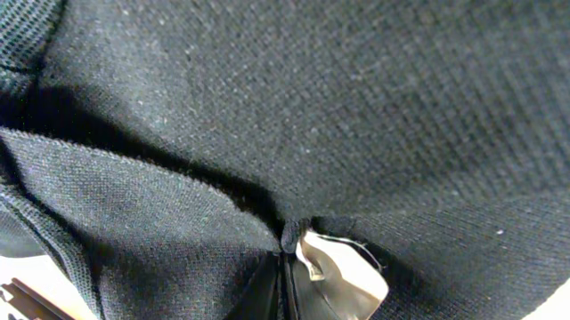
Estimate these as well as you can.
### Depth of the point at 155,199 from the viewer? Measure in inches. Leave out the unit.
4.0

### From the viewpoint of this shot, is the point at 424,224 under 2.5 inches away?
No

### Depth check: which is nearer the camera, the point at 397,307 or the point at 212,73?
point at 212,73

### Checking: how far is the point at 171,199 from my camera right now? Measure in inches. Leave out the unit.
3.9

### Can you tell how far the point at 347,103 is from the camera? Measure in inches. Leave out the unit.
2.7

